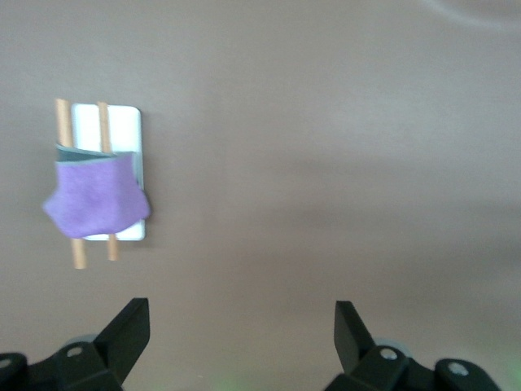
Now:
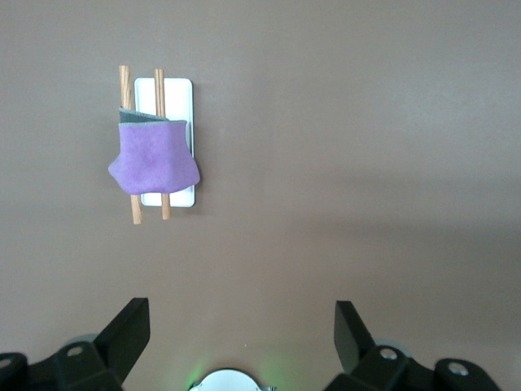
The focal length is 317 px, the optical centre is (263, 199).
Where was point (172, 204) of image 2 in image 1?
[120, 239]
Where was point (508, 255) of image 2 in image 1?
[443, 272]
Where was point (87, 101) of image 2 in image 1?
[15, 126]
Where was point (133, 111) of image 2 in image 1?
[73, 148]
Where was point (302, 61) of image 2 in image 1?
[255, 92]
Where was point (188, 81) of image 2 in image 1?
[135, 109]
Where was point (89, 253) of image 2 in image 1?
[21, 294]
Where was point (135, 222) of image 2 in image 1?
[79, 267]
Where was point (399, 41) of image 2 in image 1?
[348, 76]
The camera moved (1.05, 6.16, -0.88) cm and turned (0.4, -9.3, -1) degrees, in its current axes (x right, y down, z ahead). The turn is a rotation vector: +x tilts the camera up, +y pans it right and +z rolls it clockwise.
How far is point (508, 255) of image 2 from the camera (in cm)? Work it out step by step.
Same point in image 1: (443, 272)
Lens distortion: small
With the camera's turn undone = (443, 272) rotated by (-0.4, 9.3, 1) degrees = (518, 287)
Shift in y = 287 − 255 = 32 px
Pixels from centre = 287 − 199 = 88 px
Depth = (focal length × move down − pixels from centre × move ahead) / shift = (317 × 6.16 − 88 × (-0.88)) / 32 = (1952.72 − (-77.44)) / 32 = 2030.16 / 32 = 63.4 cm
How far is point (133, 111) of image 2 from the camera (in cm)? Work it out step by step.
Same point in image 1: (73, 148)
Lens distortion: small
With the camera's turn undone = (73, 148) rotated by (-0.4, 9.3, 1) degrees = (138, 151)
Shift in y = 151 − 111 = 40 px
Pixels from centre = 151 − 199 = -48 px
Depth = (focal length × move down − pixels from centre × move ahead) / shift = (317 × 6.16 − (-48) × (-0.88)) / 40 = (1952.72 − 42.24) / 40 = 1910.48 / 40 = 47.8 cm
